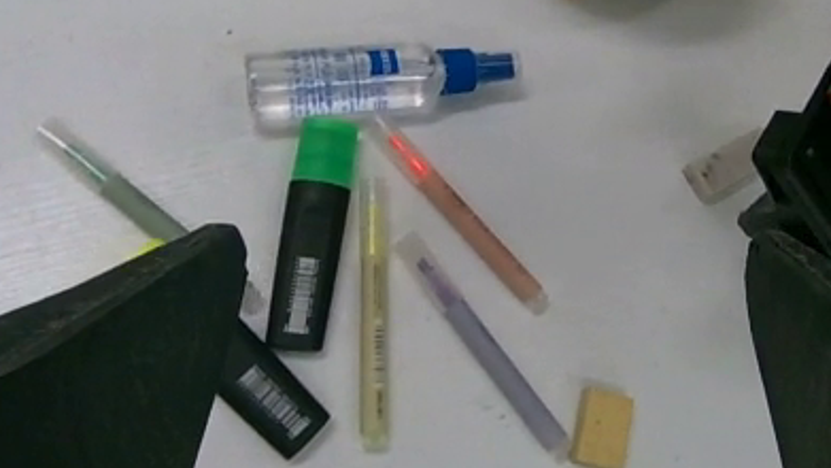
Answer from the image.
Prompt: I need the width of the green-capped highlighter seen at (x=328, y=141). Give it in inches.
Response: Around 1.0 inches

Prompt: Find the true width of the beige eraser seen at (x=606, y=411). Give it in inches.
Response: Around 0.9 inches

Prompt: I'd like the real length of the green-capped highlighter seen at (x=328, y=141), please. Give it in inches.
Response: Around 4.1 inches

